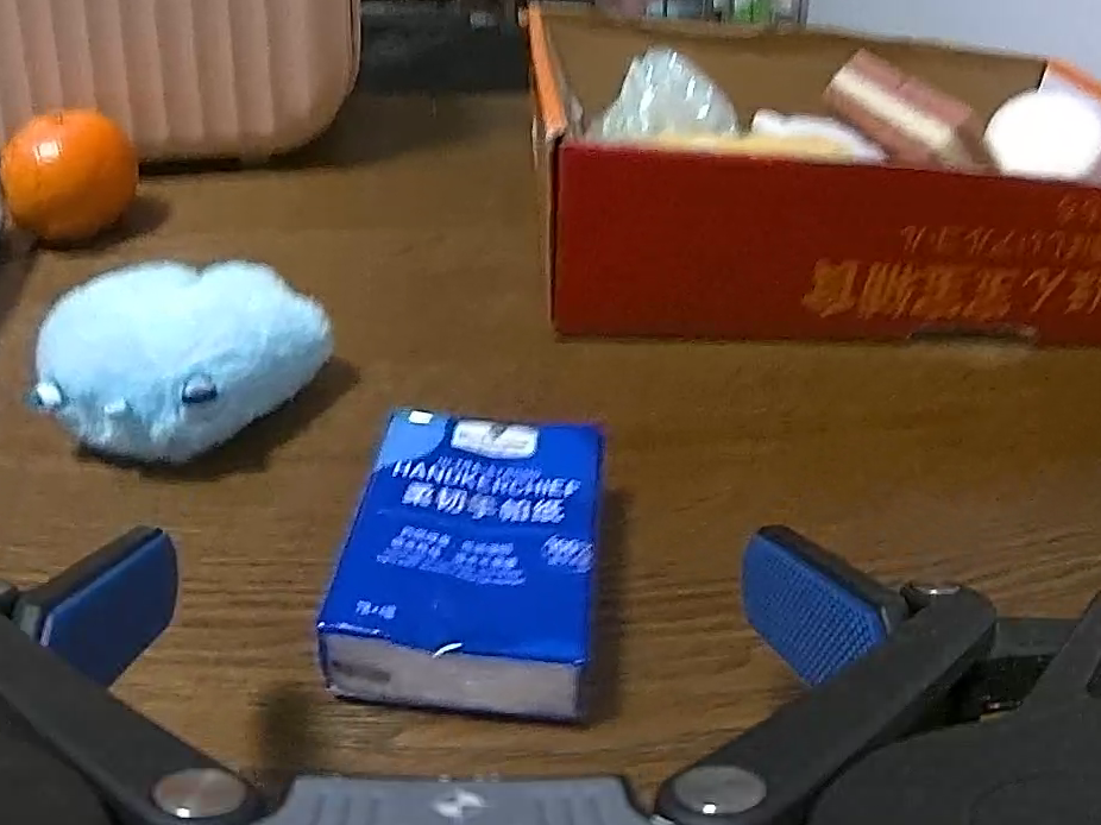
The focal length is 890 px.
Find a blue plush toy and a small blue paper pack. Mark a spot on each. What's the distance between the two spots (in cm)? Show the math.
Blue plush toy: at (183, 361), depth ≈ 22.6 cm
Small blue paper pack: at (469, 560), depth ≈ 17.6 cm
Offset across the image ≈ 8.3 cm
Depth offset = 22.6 − 17.6 = 5.0 cm
Straight-line distance = √(offset across the image² + depth offset²) = √(8.3² + 5.0²) = 9.7 cm
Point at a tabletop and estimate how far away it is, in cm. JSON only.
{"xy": [706, 451], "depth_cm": 24.5}
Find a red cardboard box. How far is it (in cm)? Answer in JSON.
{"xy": [897, 249], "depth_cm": 27.0}
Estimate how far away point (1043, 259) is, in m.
0.268
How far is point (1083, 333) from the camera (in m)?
0.284
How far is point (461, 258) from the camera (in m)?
0.348
